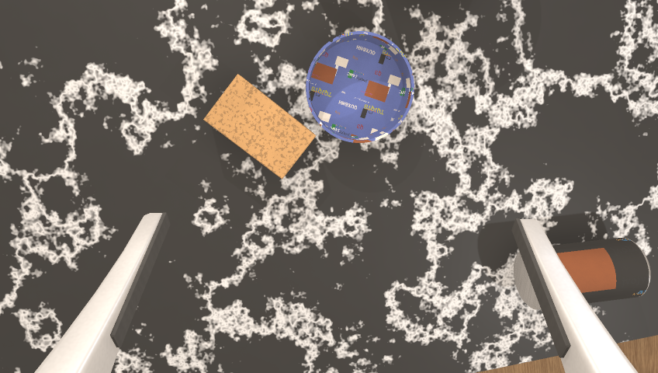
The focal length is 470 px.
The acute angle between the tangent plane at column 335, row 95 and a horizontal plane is 0 degrees.
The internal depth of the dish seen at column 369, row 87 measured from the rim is 1.1 inches.
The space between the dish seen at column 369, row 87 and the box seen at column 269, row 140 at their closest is 0.4 inches.
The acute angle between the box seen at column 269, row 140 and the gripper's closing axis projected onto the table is 38 degrees.
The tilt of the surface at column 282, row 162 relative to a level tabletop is 0 degrees.
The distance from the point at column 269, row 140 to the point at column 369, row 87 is 4.7 inches.
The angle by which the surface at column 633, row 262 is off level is 32 degrees.
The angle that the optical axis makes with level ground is 79 degrees.
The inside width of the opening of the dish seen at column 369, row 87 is 4.0 inches.
